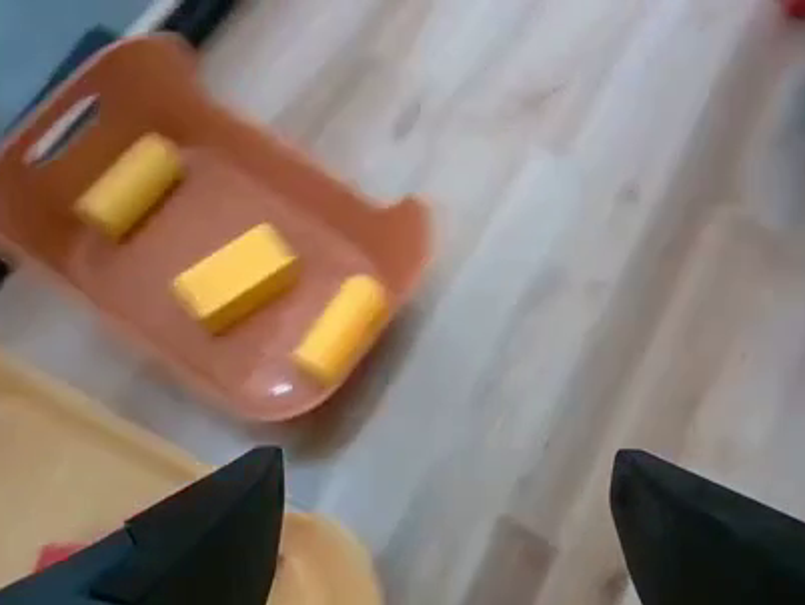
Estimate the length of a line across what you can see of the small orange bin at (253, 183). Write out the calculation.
Physical span ≈ 14.1 cm
Opposite edges: (127, 335), (266, 132)
Apparent span = √((266 - 127)² + (335 - 132)²) = 246 px
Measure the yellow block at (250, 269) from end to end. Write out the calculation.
Physical span ≈ 6.3 cm
Opposite edges: (191, 310), (286, 246)
Apparent span = √((286 - 191)² + (310 - 246)²) = 115 px
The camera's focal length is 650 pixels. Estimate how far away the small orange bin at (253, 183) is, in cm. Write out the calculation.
Distance = focal length · physical span / apparent span = 650 · 14.1 / 246 = 37.3 cm
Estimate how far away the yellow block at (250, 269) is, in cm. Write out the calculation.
Distance = focal length · physical span / apparent span = 650 · 6.3 / 115 = 35.6 cm
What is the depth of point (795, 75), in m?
0.476
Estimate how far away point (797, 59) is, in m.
0.481
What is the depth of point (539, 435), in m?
0.383
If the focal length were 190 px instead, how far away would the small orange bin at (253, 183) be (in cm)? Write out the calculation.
Distance = focal length · physical span / apparent span = 190 · 14.1 / 246 = 10.9 cm
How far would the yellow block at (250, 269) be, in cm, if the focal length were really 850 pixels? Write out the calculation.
Distance = focal length · physical span / apparent span = 850 · 6.3 / 115 = 46.6 cm
